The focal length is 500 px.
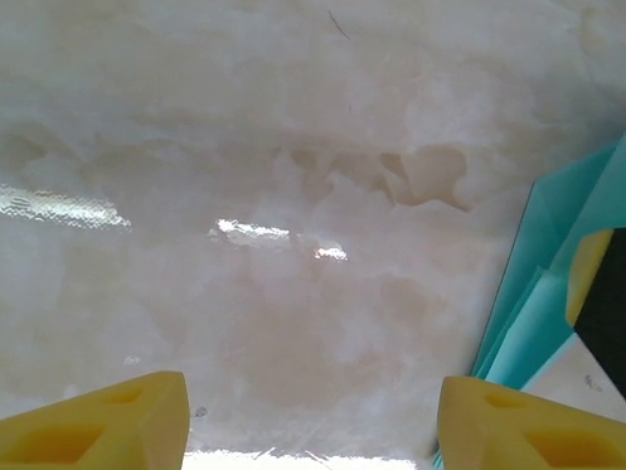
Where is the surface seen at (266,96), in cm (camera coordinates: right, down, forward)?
(-1.7, -5.2, 18.5)

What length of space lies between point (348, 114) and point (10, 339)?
0.475 feet

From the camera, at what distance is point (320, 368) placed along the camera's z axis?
197 mm

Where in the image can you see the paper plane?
(620,213)

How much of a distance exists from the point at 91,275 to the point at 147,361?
3.7cm

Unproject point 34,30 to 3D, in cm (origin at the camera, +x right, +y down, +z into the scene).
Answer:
(-9.3, -6.8, 16.2)

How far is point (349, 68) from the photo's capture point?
193mm

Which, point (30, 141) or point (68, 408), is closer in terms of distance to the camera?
point (68, 408)

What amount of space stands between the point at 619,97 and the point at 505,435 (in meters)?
0.220

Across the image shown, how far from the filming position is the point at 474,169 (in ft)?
0.691

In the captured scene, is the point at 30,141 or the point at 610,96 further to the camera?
the point at 610,96

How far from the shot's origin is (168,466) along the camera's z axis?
8.4cm

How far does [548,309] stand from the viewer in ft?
0.716

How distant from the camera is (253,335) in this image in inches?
7.42

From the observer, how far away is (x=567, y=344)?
0.751 feet

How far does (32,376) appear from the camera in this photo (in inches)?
6.62

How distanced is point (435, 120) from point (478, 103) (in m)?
0.022

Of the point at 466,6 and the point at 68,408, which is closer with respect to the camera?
the point at 68,408
